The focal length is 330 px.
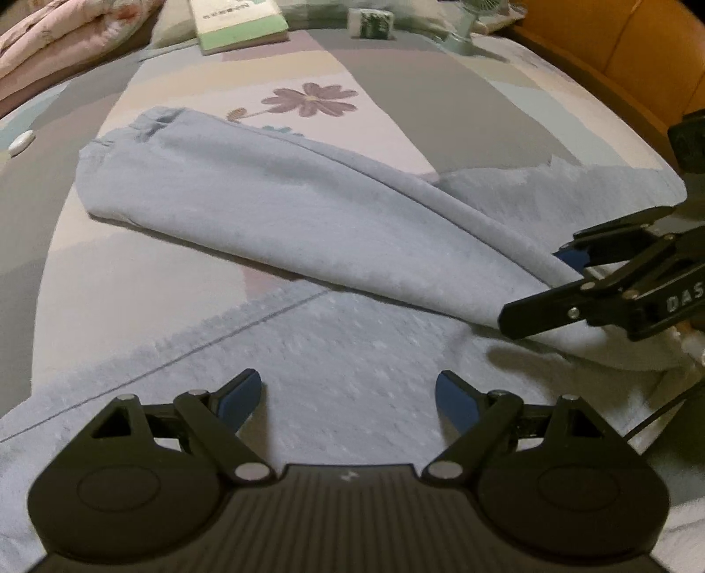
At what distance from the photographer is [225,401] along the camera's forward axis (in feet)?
0.357

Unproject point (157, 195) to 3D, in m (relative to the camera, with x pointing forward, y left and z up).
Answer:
(0.227, 0.156, 0.084)

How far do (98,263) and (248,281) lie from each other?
4.99 inches

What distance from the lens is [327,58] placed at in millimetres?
418

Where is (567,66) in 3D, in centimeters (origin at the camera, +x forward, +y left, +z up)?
(61.4, -63.0, 67.1)

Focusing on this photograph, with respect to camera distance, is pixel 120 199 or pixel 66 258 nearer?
pixel 66 258

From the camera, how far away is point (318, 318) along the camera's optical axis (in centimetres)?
18.1

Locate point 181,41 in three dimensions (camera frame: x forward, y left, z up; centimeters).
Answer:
(47.2, 35.8, 54.7)

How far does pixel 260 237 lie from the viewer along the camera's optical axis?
20.3 cm

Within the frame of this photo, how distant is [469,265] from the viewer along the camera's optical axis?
0.203m

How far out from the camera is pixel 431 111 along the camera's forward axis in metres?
0.339

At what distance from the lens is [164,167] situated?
251 millimetres

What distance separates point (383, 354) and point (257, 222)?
0.392 ft

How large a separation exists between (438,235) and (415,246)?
0.066 feet

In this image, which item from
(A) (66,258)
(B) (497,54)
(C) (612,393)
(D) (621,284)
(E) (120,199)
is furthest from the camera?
(B) (497,54)

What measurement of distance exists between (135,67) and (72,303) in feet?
1.878

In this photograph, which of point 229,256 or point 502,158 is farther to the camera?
point 502,158

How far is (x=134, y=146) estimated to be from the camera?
0.273 metres

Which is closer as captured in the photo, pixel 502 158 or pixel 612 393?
pixel 612 393

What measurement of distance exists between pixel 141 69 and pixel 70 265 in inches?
19.42

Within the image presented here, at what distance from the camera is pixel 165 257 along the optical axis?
20.3cm

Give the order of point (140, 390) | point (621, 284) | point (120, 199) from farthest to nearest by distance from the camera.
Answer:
point (120, 199) > point (140, 390) > point (621, 284)

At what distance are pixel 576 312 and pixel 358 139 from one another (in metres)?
0.249
